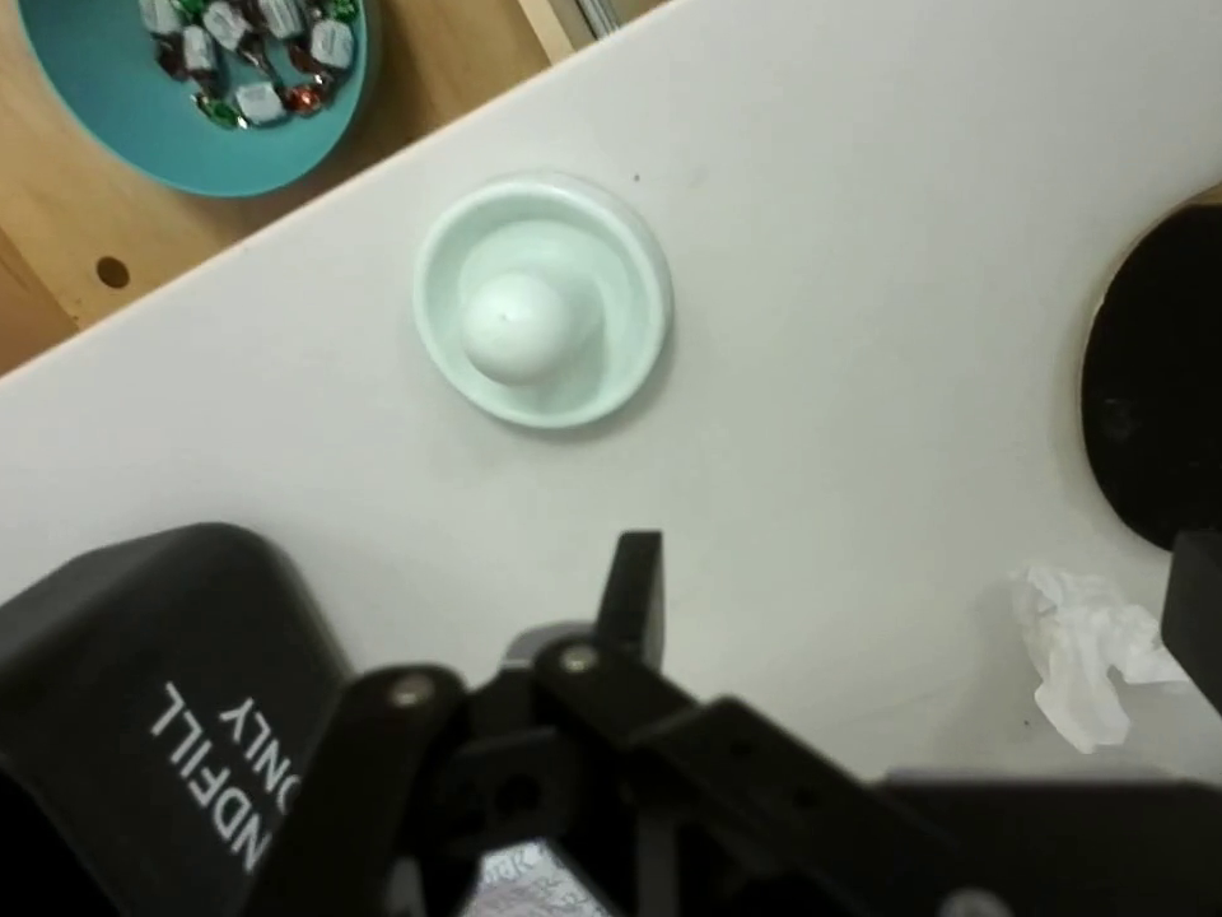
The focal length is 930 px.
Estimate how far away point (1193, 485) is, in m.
0.389
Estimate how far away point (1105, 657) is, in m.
0.402
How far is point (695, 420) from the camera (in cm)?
40.0
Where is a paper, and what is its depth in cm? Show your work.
Position in the image: (1090, 632)
Opposite edges: (1045, 565), (1130, 724)
Size in the image = √((1130 - 1045)² + (724 - 565)²) = 180 px
True size ≈ 7.4 cm
Depth = focal length · true size / size in the image = 930 · 7.4 / 180 = 38.2 cm
